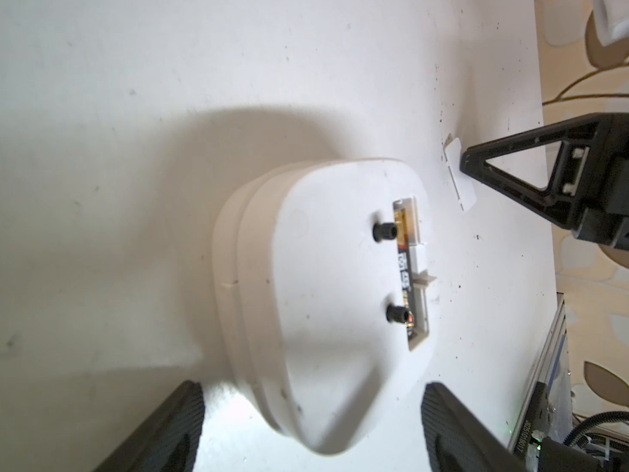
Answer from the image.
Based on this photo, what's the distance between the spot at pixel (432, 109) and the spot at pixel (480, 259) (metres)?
0.138 m.
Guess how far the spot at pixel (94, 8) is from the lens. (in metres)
0.074 m.
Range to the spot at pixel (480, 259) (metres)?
0.260 m.
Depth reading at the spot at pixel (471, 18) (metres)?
0.243 m.
